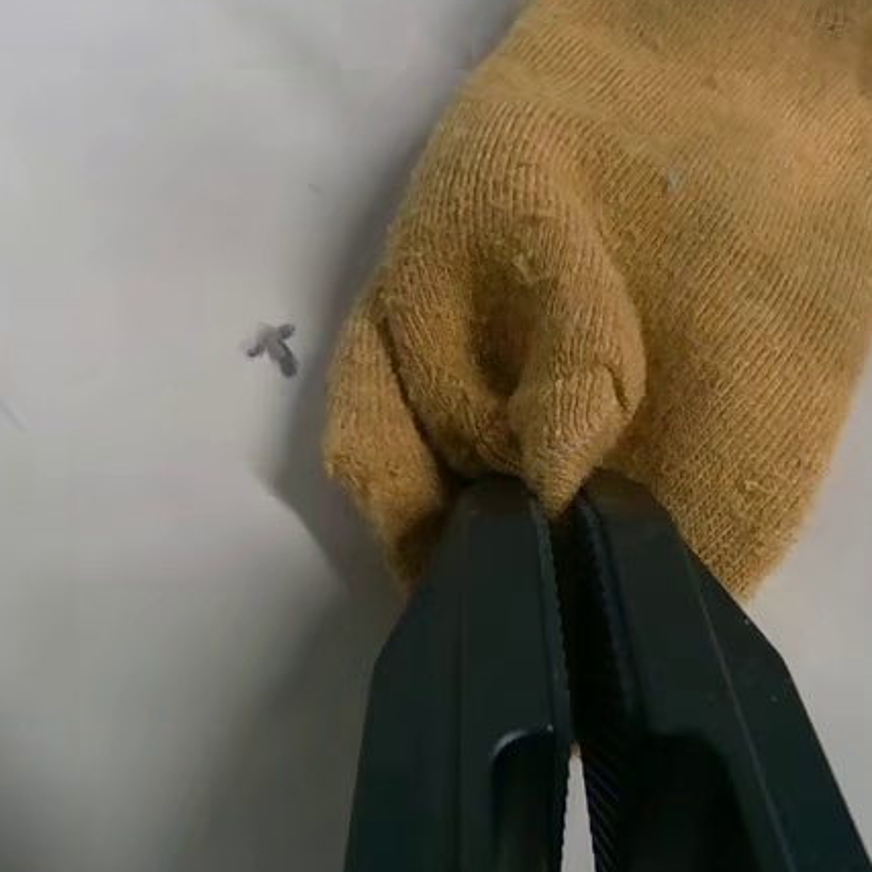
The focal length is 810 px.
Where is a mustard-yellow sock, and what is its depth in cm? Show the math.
Pixel: (668, 205)
Opposite edges: (439, 125), (867, 354)
Size in pixels = sqrt((867 - 439)**2 + (354 - 125)**2) = 485 px
Real size ~ 6.7 cm
Distance from the camera = focal length * real size / size in pixels = 810 * 6.7 / 485 = 11.2 cm
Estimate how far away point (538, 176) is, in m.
0.101
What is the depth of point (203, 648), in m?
0.089
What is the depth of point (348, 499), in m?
0.096
